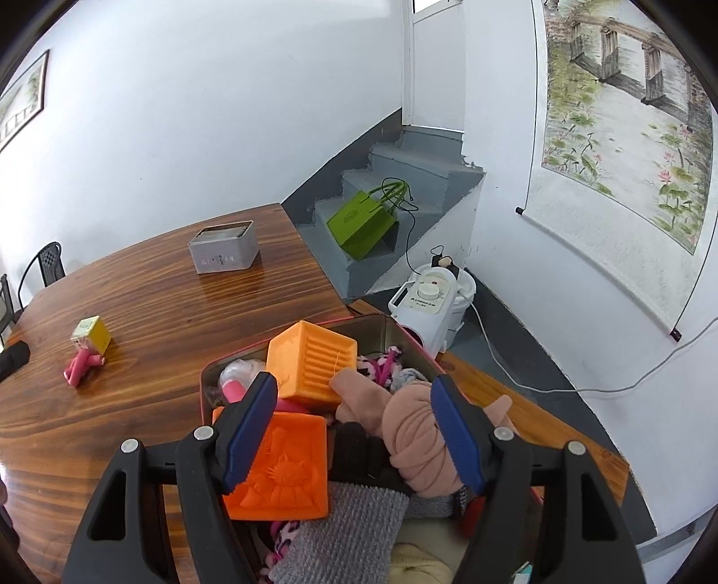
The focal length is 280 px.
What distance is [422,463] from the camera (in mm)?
112

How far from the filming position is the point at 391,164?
1511mm

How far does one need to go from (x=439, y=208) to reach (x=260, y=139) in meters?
1.226

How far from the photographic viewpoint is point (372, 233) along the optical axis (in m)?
1.124

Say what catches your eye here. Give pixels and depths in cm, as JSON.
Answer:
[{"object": "wooden table", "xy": [148, 310], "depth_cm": 35.9}, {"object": "knotted pink cloth", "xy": [409, 427], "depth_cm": 12.4}, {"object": "grey stairs", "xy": [426, 166], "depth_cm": 118.6}, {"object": "container", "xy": [382, 321], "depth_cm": 25.2}, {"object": "grey tin box", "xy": [225, 254], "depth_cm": 41.7}]

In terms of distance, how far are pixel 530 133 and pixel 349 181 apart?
1207mm

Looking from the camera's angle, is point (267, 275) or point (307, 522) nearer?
point (307, 522)

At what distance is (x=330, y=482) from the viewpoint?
11.6 centimetres

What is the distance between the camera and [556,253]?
794 mm

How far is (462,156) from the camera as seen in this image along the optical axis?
1.184 m

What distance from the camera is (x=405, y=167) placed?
4.452ft

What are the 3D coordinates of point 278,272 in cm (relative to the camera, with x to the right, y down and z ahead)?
(-11.9, -5.5, 42.8)

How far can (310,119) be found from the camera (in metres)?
1.499

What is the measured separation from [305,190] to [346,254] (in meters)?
0.884

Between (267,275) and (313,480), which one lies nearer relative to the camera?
(313,480)

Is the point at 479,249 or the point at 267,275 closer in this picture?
the point at 267,275

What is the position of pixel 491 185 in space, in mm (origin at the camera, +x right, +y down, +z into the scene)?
(623, -545, 1045)

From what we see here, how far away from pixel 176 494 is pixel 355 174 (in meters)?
1.927
